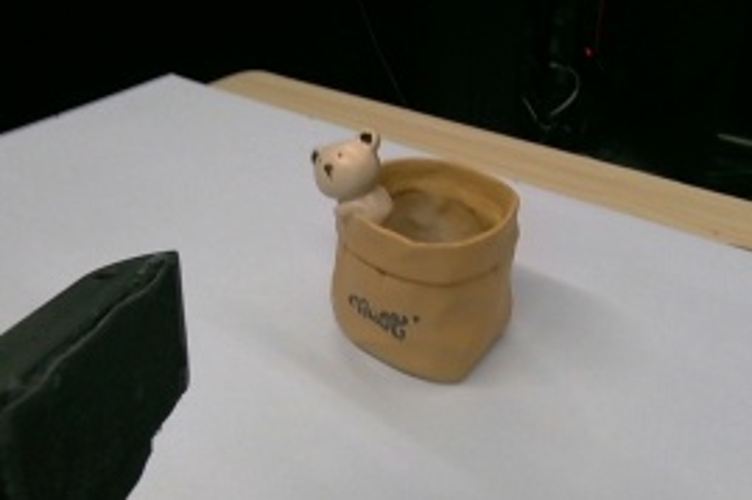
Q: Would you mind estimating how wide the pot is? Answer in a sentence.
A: Edge to edge, the pot spans 76 mm.
